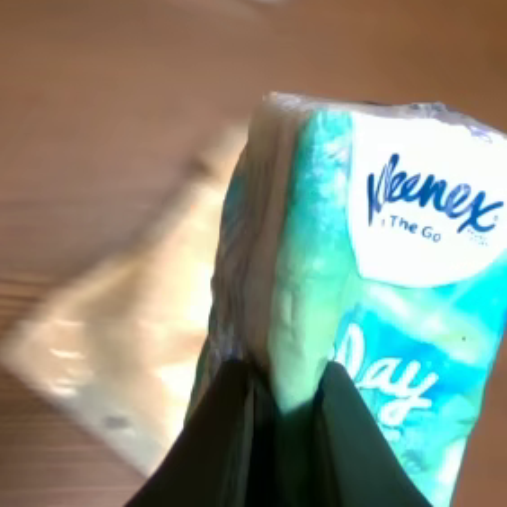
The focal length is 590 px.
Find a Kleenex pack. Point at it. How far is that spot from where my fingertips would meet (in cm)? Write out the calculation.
Where the fingertips would meet: at (273, 391), depth ≈ 9.5 cm
Kleenex pack: at (382, 195), depth ≈ 9.2 cm
Forward = object depth - fingertip depth = 9.2 - 9.5 = -0.3 cm
Right of the fingertips ≈ 1.7 cm
Down from the fingertips ≈ -3.2 cm
Straight-line distance = √(forward² + right² + down²) = √((-0.3)² + 1.7² + (-3.2)²) = 3.6 cm
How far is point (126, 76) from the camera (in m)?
0.418
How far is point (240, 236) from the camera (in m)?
0.105
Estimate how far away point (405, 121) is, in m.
0.093
